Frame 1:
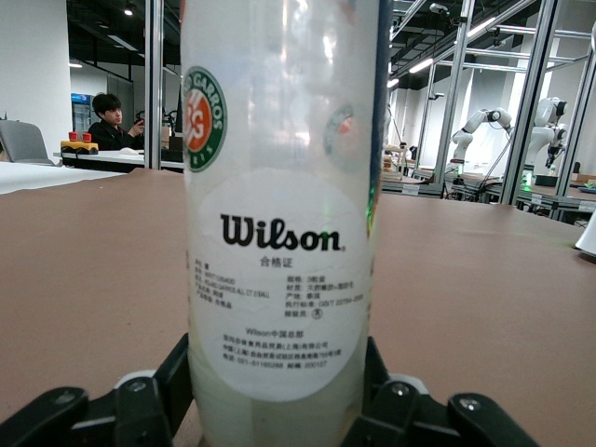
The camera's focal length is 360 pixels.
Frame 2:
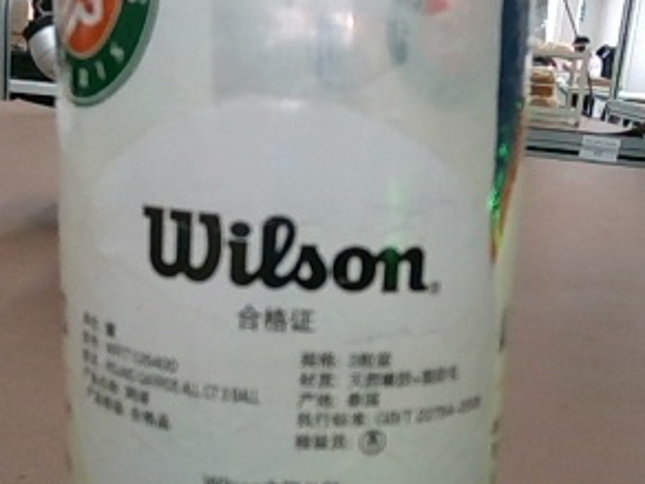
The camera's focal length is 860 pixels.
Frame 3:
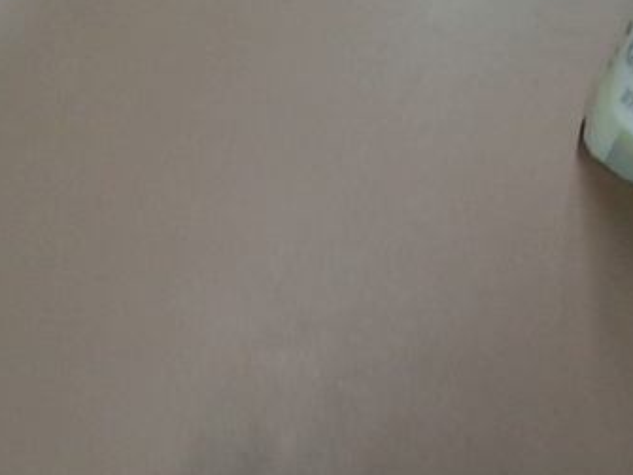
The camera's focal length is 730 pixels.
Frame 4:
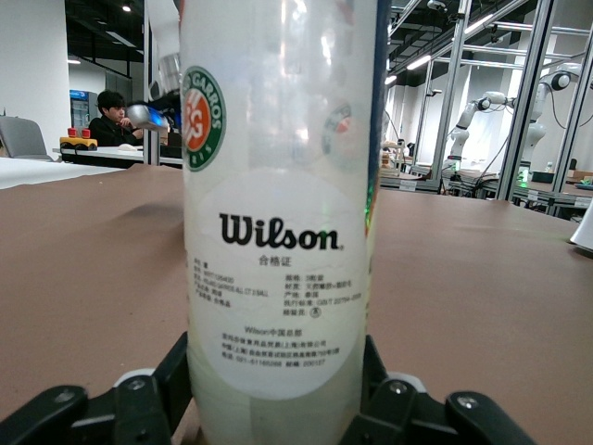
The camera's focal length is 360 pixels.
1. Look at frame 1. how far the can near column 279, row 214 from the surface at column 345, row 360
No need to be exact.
2 in
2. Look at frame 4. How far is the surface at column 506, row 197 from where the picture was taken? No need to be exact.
50 in
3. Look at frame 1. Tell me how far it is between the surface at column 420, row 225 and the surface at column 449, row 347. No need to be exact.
19 in
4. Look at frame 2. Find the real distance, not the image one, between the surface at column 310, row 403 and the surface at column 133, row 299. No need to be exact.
1 in
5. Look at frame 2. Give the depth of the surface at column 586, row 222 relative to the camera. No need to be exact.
29 in
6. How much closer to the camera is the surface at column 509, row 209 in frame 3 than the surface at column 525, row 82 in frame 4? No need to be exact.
34 in
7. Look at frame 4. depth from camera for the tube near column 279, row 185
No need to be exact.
4 in
